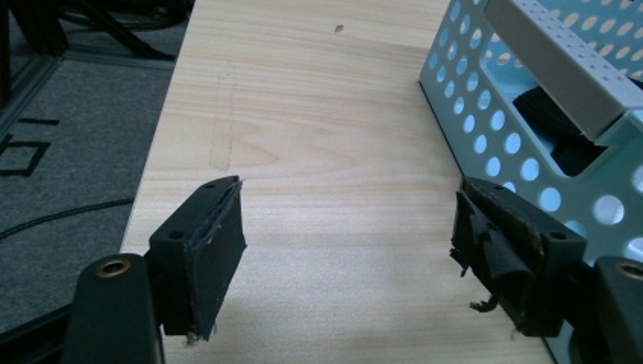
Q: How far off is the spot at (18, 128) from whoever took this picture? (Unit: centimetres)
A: Estimated at 92.1 cm.
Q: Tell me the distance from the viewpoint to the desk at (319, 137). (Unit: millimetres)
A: It's 180 mm away.
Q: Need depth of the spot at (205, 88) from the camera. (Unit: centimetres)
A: It's 18.7 cm away.
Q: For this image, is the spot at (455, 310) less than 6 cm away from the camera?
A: no
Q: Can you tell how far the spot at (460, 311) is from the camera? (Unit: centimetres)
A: Somewhere near 13.2 cm.
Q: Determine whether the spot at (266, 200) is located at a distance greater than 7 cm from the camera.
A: yes
